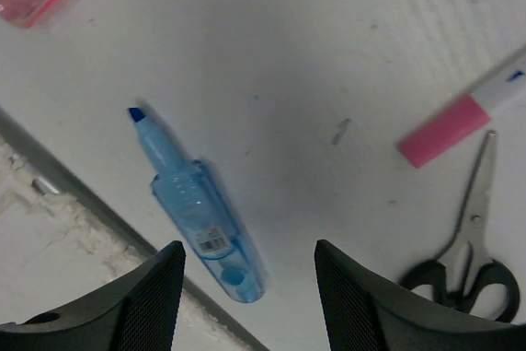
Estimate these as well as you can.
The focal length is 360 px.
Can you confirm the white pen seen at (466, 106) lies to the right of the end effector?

Yes

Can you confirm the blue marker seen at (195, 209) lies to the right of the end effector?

No

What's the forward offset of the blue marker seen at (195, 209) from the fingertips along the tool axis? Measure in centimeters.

1.6 cm

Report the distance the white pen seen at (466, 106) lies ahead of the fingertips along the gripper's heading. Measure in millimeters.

26 mm

